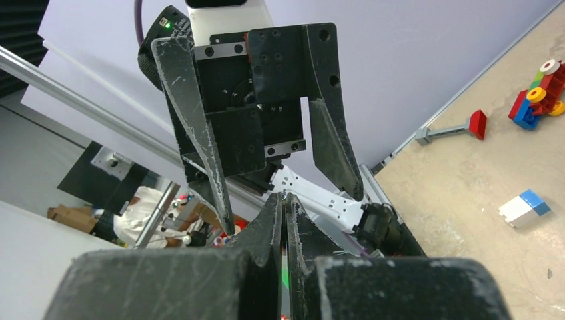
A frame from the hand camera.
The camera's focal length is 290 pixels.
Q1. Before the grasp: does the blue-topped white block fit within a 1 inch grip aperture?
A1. no

